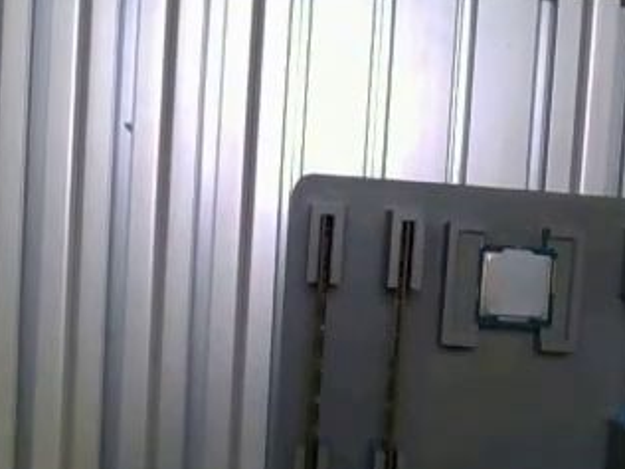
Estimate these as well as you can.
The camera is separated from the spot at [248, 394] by 14.6 in.
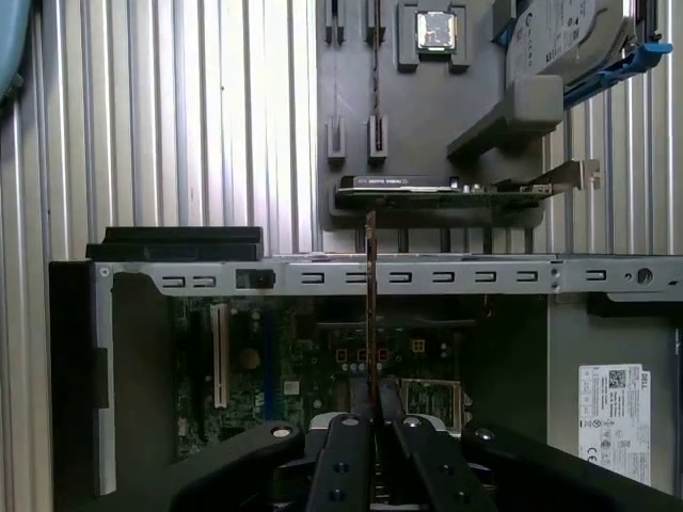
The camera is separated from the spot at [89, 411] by 8.3 in.
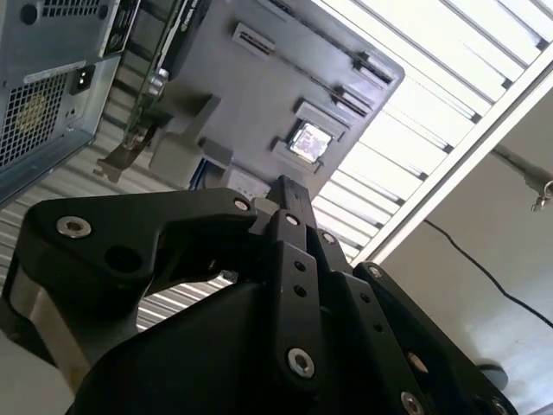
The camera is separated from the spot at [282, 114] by 13.5 in.
